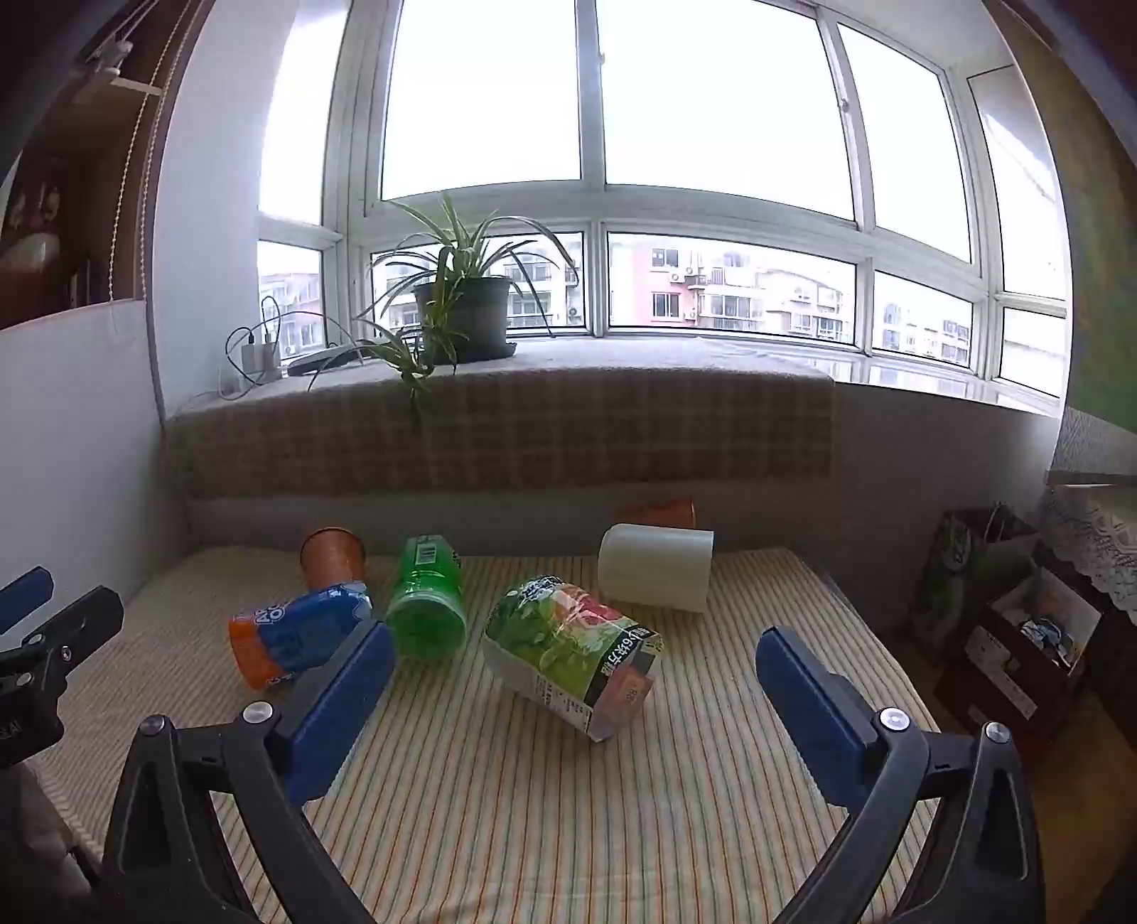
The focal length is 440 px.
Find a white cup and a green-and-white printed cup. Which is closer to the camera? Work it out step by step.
White cup: pixel (656, 564), depth: about 35.7 cm
Green-and-white printed cup: pixel (575, 651), depth: about 24.0 cm
Depths: 24.0 < 35.7
Answer: green-and-white printed cup
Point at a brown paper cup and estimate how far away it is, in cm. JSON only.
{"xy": [332, 559], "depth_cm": 35.5}
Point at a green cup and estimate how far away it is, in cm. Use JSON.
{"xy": [426, 597], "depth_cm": 30.4}
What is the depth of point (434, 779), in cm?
22.3
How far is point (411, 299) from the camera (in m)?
1.119
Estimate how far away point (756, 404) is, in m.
0.461
